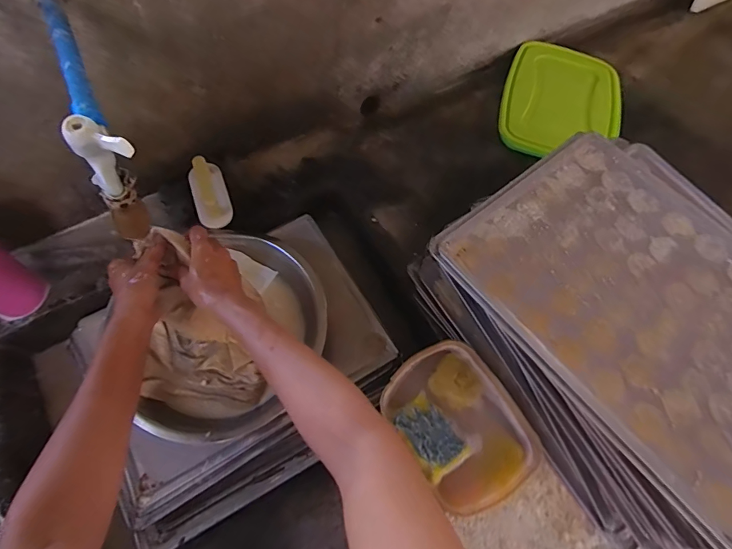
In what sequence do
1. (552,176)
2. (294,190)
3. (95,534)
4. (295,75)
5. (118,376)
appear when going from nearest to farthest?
(95,534)
(118,376)
(552,176)
(295,75)
(294,190)

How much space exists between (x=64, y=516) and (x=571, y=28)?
1249mm

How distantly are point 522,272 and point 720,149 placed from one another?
2.285 feet

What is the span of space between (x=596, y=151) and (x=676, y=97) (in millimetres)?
542

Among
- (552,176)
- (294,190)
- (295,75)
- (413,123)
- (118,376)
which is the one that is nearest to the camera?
(118,376)

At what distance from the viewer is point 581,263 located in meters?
0.57

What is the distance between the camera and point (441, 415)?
1.951 ft

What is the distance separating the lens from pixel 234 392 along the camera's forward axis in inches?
25.33

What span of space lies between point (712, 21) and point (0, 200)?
1.51 meters

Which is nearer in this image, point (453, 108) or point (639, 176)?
point (639, 176)

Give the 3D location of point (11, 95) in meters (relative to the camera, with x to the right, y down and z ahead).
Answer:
(-0.440, -0.222, 0.514)

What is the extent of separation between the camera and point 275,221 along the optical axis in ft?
2.58

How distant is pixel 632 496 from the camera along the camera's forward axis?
0.51 m

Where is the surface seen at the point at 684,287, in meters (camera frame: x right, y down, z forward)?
(0.406, 0.017, 0.560)

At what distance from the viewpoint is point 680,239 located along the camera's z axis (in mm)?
586

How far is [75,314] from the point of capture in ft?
2.23

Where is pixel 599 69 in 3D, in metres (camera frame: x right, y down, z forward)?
(0.501, -0.441, 0.937)

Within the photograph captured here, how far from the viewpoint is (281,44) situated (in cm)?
66.4

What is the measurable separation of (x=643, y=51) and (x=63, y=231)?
1.29 metres

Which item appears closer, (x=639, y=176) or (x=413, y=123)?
(x=639, y=176)

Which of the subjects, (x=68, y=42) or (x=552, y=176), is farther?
(x=552, y=176)

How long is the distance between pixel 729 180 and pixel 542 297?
63.7 cm

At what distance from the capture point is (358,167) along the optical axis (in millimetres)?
821
